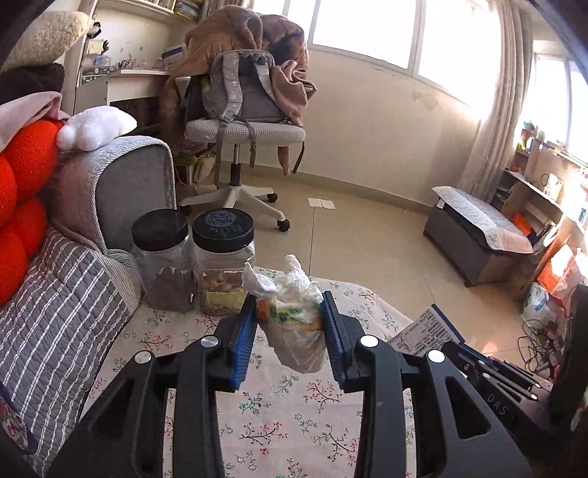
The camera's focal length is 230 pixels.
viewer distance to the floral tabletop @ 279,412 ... 25 cm
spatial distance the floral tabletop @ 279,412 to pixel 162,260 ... 27 cm
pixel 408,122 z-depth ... 133 cm
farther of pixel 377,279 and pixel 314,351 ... Pixel 377,279
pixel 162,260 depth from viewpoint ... 30 cm
